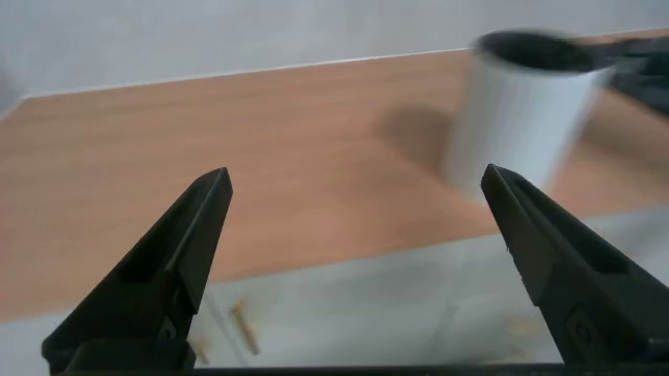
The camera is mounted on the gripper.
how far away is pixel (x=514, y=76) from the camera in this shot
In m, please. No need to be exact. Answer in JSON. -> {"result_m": 0.35}
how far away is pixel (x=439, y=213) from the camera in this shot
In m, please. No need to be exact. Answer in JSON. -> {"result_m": 0.47}
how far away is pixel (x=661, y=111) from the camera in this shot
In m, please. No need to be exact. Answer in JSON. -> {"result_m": 0.65}
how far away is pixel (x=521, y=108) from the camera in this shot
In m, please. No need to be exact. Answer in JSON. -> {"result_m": 0.36}
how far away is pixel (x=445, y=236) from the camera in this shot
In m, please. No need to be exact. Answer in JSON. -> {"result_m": 0.44}
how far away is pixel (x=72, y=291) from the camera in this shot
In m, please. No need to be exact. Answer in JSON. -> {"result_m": 0.41}
